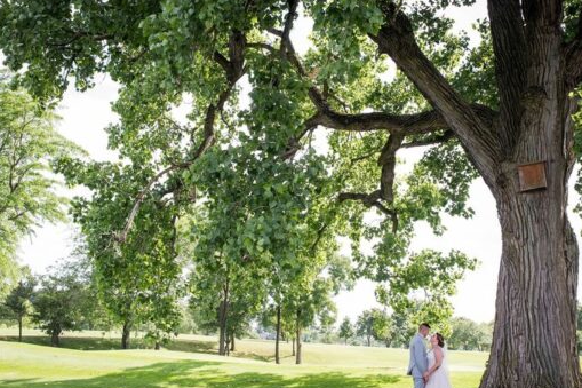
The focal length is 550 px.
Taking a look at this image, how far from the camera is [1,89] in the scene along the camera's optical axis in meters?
38.8

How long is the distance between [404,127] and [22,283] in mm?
62708

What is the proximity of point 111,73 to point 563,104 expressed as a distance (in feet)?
35.8

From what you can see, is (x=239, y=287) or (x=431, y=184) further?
(x=431, y=184)

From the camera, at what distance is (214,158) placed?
30.7 feet

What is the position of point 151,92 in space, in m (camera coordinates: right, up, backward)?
(-3.04, 2.21, -12.09)

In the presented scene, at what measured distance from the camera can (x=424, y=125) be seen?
1514 cm

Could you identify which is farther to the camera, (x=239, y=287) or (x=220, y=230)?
(x=239, y=287)

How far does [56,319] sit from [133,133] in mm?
47955

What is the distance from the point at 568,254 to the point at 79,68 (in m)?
12.5

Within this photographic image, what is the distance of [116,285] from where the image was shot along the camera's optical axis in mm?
14293

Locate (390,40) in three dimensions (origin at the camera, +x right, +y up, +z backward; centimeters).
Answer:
(237, 365, -1342)

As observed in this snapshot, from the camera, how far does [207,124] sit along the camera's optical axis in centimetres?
1490

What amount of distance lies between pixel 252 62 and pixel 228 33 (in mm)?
776

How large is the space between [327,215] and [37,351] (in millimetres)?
23480

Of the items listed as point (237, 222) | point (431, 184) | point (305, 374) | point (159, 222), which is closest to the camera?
point (237, 222)

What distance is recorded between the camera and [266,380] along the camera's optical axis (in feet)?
80.0

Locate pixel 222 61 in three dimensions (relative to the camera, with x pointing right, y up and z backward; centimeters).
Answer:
(-169, 325, -1369)

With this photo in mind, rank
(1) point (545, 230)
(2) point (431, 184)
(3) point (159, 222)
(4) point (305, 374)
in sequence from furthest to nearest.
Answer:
(4) point (305, 374) → (2) point (431, 184) → (3) point (159, 222) → (1) point (545, 230)

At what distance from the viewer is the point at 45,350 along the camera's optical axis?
3367 cm

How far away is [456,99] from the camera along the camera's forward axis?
13.4 m

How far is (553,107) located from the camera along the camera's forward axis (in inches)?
510

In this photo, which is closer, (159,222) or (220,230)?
(220,230)
